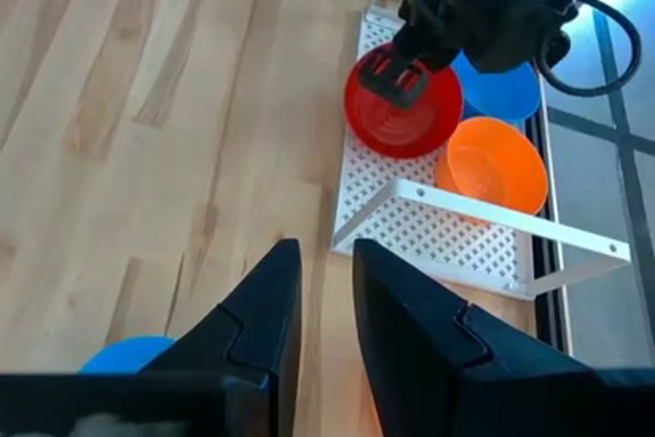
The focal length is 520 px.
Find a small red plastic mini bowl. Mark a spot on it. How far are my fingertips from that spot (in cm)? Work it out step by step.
Where the fingertips would meet: at (338, 267), depth ≈ 10.9 cm
Small red plastic mini bowl: at (399, 133), depth ≈ 53.2 cm
Ahead = object depth − fingertip depth = 53.2 − 10.9 = 42.3 cm
Right of the fingertips ≈ 10.3 cm
Down from the fingertips ≈ -6.6 cm
Total distance = √(ahead² + right² + down²) = √(42.3² + 10.3² + (-6.6)²) = 44.0 cm
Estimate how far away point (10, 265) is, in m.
0.417
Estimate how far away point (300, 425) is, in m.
0.426
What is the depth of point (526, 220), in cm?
40.2
